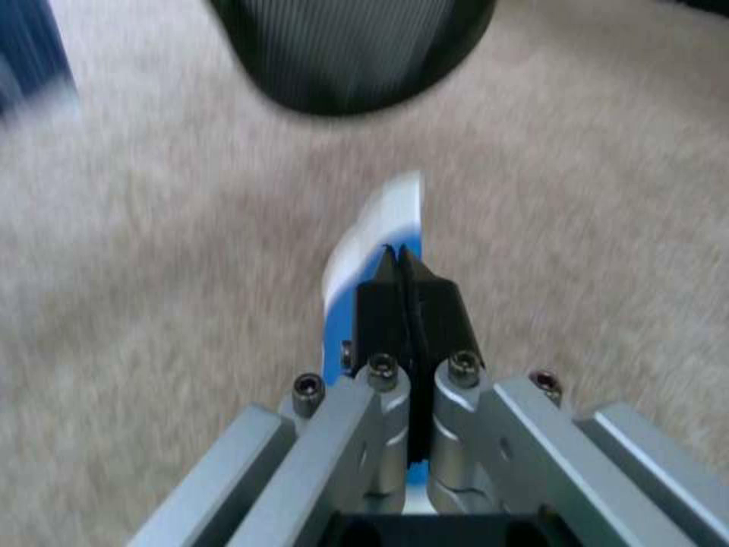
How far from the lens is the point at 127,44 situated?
44.1cm

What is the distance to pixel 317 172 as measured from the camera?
1.039 feet

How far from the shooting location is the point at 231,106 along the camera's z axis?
1.206 ft

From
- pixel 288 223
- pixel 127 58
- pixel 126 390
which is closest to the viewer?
pixel 126 390

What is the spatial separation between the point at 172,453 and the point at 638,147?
457 millimetres

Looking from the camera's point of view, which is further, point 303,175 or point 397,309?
point 303,175

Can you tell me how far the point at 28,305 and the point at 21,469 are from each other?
8.3 cm

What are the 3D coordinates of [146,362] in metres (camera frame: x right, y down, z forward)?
(-0.119, 0.036, 0.200)

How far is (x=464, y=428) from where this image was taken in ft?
0.295

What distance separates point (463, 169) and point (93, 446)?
0.992ft

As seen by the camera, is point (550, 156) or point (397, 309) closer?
point (397, 309)

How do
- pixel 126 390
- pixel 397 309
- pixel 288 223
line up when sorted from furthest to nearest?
1. pixel 288 223
2. pixel 126 390
3. pixel 397 309

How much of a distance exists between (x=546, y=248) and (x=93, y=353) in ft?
0.994

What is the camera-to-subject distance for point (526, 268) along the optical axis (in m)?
0.269

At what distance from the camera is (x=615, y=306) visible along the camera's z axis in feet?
0.832

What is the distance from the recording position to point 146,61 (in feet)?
1.369

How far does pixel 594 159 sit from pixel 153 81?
0.457 m

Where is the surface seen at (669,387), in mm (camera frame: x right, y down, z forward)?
(182, 51, 219)

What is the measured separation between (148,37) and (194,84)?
0.132 metres

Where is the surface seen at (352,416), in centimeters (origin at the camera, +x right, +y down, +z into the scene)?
(-0.3, 2.2, 7.5)

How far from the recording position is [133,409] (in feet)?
0.603

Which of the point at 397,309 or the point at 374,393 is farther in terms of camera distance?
the point at 397,309

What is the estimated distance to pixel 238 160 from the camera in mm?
317
